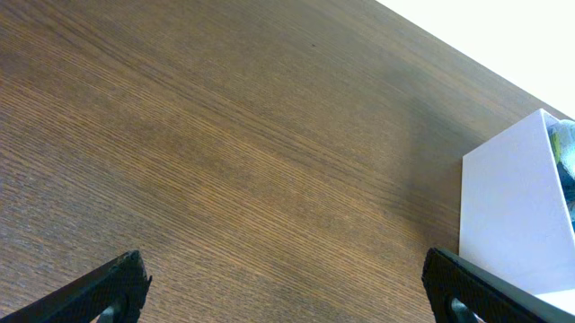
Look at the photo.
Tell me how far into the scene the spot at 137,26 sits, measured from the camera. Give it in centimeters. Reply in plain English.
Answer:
In this image, the depth of the spot at 137,26 is roughly 27.3 centimeters.
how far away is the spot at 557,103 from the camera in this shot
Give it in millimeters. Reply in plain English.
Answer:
The distance between the lens and the spot at 557,103 is 559 millimeters.
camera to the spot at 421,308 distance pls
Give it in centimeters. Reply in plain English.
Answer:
The z-distance from the camera to the spot at 421,308 is 22.9 centimeters.
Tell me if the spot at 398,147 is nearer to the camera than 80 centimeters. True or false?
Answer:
True
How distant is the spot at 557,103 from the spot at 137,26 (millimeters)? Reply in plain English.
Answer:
The vector from the spot at 137,26 to the spot at 557,103 has a length of 722 millimeters.
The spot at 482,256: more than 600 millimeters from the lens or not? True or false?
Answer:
False
